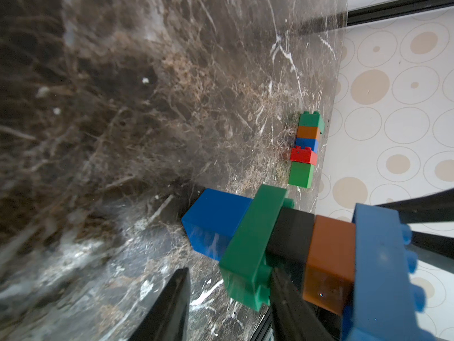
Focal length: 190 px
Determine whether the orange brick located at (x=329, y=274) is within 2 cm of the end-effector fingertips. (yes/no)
No

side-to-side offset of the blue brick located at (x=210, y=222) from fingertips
1.1 cm left to line up with the blue brick located at (x=210, y=222).

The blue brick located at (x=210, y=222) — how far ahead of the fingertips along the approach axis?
Approx. 3.3 cm.

